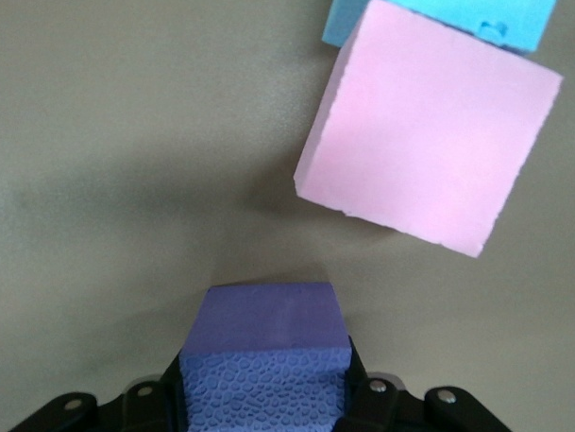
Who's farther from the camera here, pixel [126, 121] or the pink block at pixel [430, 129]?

Pixel [126, 121].

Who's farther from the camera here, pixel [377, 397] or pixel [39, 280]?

Pixel [39, 280].

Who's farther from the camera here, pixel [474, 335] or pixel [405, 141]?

Pixel [474, 335].

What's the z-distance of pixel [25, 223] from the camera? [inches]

6.6 inches.

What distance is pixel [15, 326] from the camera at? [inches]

7.0 inches.

